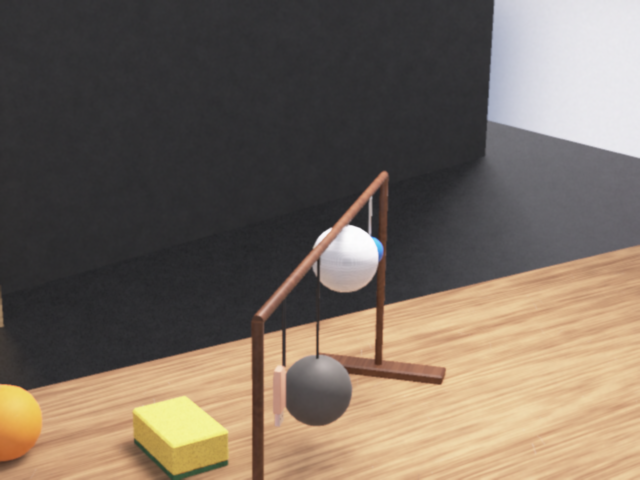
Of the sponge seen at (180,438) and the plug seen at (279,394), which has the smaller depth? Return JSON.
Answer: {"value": "plug"}
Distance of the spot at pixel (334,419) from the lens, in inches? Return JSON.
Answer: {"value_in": 40.5}
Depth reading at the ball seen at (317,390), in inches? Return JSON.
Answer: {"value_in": 39.8}
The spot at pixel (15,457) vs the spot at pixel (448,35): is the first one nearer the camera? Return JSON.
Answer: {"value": true}
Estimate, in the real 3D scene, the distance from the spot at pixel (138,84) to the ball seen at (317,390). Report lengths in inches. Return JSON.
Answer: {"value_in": 130.5}
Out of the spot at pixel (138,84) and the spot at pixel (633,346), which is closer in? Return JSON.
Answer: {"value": "spot at pixel (633,346)"}
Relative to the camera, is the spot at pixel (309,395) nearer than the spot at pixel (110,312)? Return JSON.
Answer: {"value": true}
